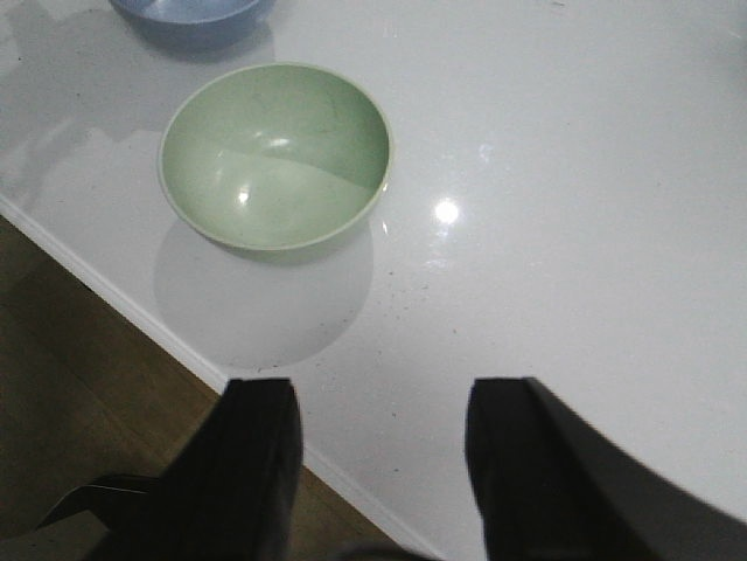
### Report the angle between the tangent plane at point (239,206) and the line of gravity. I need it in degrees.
67 deg

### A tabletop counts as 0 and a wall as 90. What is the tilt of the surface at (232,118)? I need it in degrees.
67 deg

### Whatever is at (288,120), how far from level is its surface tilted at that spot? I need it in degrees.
56 deg

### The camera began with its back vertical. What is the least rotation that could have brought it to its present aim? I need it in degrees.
64 deg

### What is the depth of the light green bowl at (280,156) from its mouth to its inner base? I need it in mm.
52 mm

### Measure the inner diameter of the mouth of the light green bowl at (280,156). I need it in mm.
122 mm

